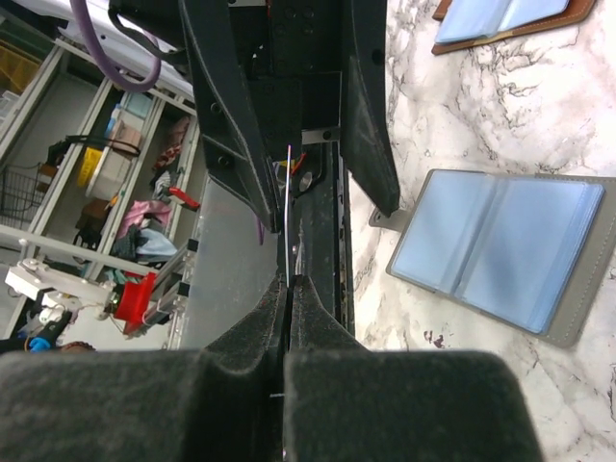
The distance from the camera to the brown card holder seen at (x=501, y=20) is 32.9 cm.
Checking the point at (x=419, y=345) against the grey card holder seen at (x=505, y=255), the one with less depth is the grey card holder seen at (x=505, y=255).
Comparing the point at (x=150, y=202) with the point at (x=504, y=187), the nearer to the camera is the point at (x=504, y=187).
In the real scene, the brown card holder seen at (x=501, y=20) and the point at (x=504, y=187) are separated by 16.3 cm, point to point.
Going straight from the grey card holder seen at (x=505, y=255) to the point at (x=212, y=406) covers 25.5 cm.
